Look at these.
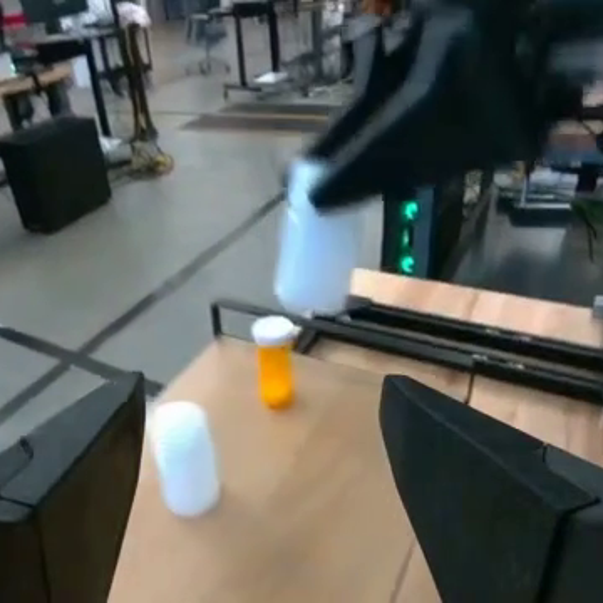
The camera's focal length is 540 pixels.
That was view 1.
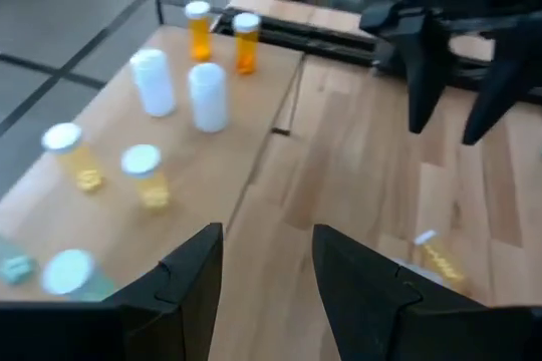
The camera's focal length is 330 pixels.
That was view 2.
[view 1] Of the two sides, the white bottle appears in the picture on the left.
